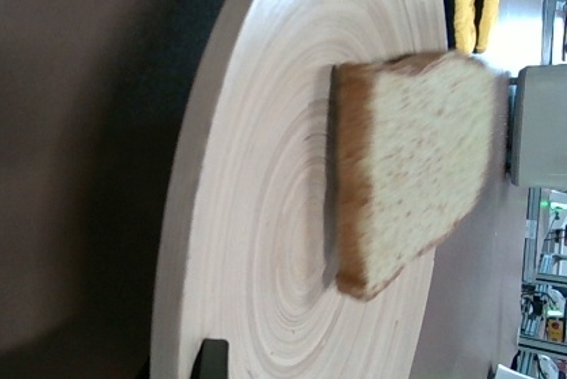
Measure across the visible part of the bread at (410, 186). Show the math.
Actual size ≈ 10.9 cm
Opposite edges: (409, 264), (414, 53)
Apparent size = √((414 - 409)² + (264 - 53)²) = 211 px
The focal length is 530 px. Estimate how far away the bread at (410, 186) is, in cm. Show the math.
Distance = focal length × actual size / apparent size = 530 × 10.9 / 211 = 27.4 cm
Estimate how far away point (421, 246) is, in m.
0.29
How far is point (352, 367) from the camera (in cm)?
28.6
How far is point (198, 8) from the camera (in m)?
0.20
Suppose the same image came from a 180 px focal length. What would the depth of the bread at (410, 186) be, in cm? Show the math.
Distance = focal length × actual size / apparent size = 180 × 10.9 / 211 = 9.3 cm
